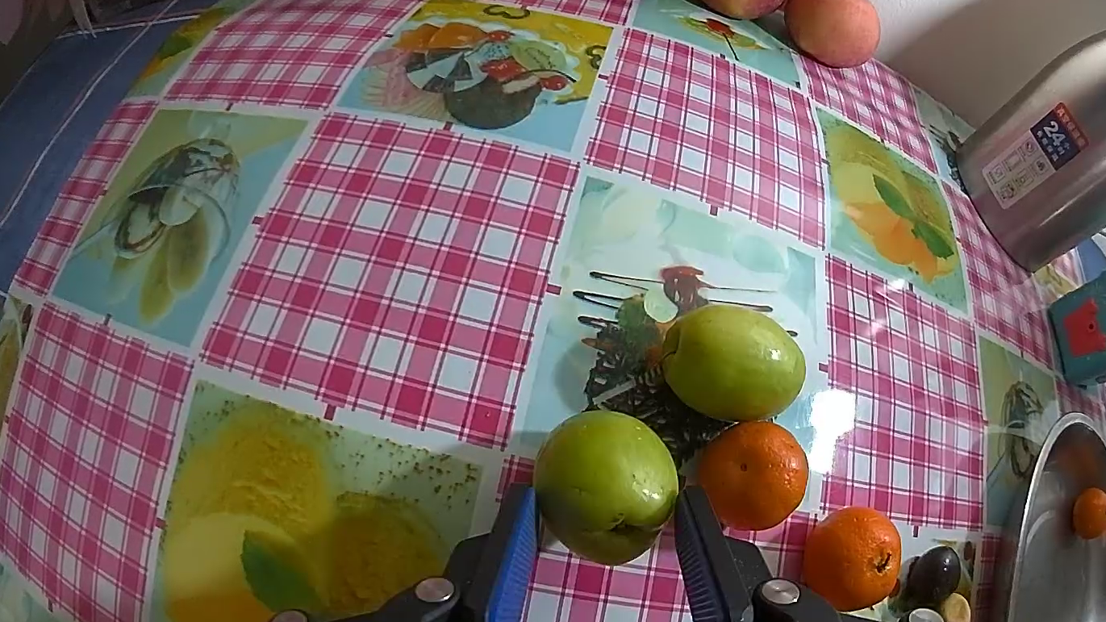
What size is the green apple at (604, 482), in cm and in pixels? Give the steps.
True span ≈ 3.8 cm
Opposite edges: (566, 546), (642, 422)
Span in the image = √((642 - 566)² + (546 - 422)²) = 145 px
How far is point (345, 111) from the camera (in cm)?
18.3
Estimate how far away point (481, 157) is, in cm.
19.1
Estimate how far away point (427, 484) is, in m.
0.15
